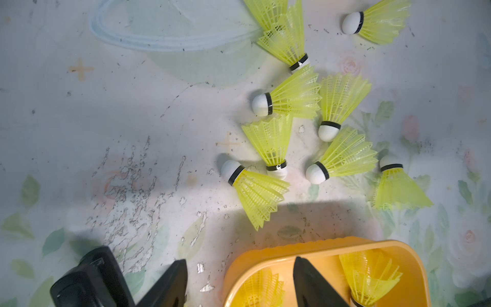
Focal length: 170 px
What's the hand-relative offset to the bracketed shuttlecock at pixel (x=294, y=98)?
Options: right: 6.7 cm / up: 5.8 cm / forward: 16.1 cm | left: 6.7 cm / down: 5.8 cm / forward: 16.1 cm | left: 6.7 cm / up: 5.8 cm / forward: 16.1 cm | right: 6.7 cm / down: 5.8 cm / forward: 16.1 cm

right: 6.7 cm / up: 5.8 cm / forward: 16.1 cm

So is the stray shuttlecock at pixel (x=348, y=158) left of the fingers, or right of them?
Options: left | right

right

Report the distance the stray shuttlecock at pixel (x=348, y=158) lies ahead of the fingertips along the gripper's heading.
Options: 7.4 cm | 14.0 cm | 3.9 cm | 26.5 cm

14.0 cm

